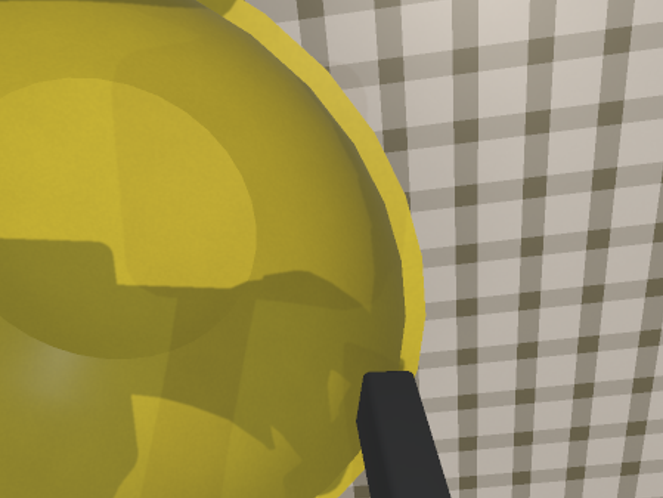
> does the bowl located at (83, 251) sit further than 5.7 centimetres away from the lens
Yes
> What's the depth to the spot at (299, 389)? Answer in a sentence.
As far as I can tell, the spot at (299, 389) is 12.8 centimetres from the camera.
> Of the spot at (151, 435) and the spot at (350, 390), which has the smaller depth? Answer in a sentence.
The spot at (151, 435) and the spot at (350, 390) differ in depth, and the closer of them is the spot at (350, 390).
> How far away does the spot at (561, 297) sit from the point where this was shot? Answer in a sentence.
The spot at (561, 297) has a depth from the camera of 14.4 centimetres.
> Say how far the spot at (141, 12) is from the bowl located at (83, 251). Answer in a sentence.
The spot at (141, 12) and the bowl located at (83, 251) sit about 5.4 centimetres from each other.
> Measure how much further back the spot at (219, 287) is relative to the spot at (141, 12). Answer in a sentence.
From the viewpoint, the spot at (219, 287) is farther than the spot at (141, 12) by approximately 3.9 centimetres.
